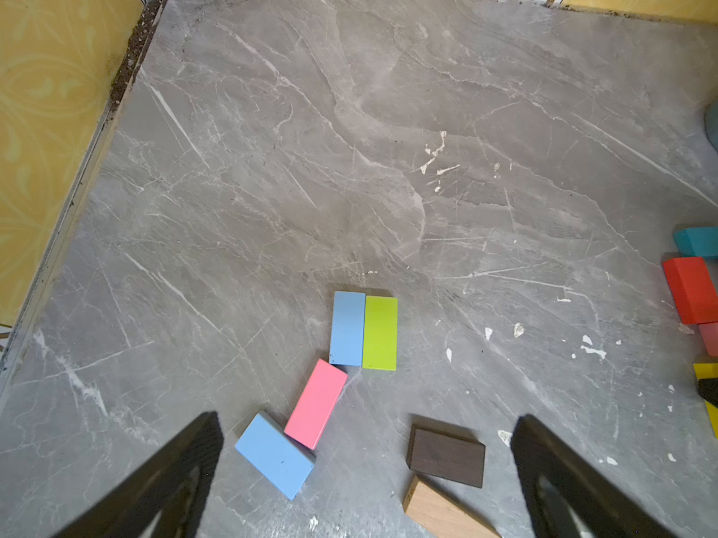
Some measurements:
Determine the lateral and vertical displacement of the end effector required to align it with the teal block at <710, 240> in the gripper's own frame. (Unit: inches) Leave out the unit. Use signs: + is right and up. (14.1, -1.4)
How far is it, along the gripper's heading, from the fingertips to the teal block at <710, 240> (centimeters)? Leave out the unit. 22.0
